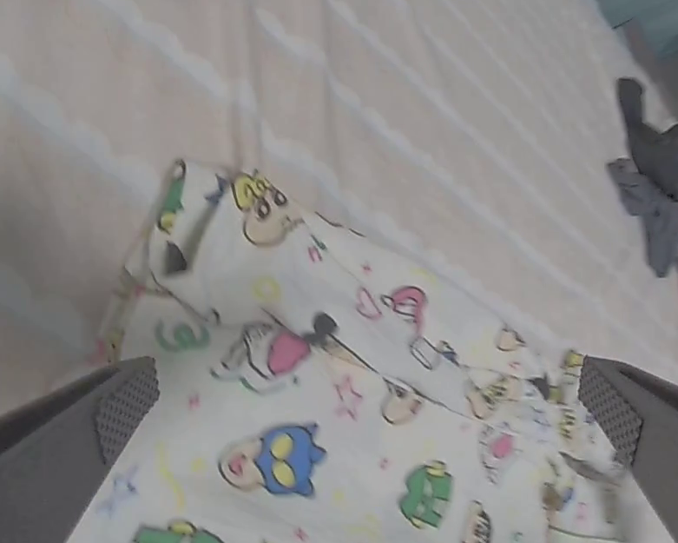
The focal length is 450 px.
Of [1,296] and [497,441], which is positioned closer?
[1,296]

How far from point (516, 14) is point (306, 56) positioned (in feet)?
1.61

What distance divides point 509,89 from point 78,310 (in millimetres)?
517

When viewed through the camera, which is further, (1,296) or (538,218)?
(538,218)

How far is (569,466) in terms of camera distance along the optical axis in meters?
0.38

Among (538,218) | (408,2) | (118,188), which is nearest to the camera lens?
(118,188)

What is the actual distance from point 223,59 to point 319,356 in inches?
7.10

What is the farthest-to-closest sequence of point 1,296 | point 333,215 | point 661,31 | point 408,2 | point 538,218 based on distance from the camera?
1. point 661,31
2. point 538,218
3. point 408,2
4. point 333,215
5. point 1,296

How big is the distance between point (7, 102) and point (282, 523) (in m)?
0.24

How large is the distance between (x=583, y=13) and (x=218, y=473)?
1.20 metres

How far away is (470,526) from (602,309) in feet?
1.22

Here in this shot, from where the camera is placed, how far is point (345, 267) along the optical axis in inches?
10.19

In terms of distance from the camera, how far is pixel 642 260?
0.73 metres

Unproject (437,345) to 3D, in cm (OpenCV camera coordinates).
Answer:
(7.0, 5.4, 32.5)

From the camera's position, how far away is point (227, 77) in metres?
0.25

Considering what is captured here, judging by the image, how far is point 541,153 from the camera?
525mm

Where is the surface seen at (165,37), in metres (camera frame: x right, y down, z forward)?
(-0.104, -0.129, 0.227)

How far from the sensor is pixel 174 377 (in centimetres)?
19.3

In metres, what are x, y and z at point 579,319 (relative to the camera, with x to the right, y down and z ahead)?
(0.280, 0.067, 0.501)

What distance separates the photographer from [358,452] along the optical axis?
262 millimetres

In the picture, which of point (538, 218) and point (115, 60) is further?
point (538, 218)

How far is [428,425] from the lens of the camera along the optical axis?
29.5 centimetres

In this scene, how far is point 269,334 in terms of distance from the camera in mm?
216
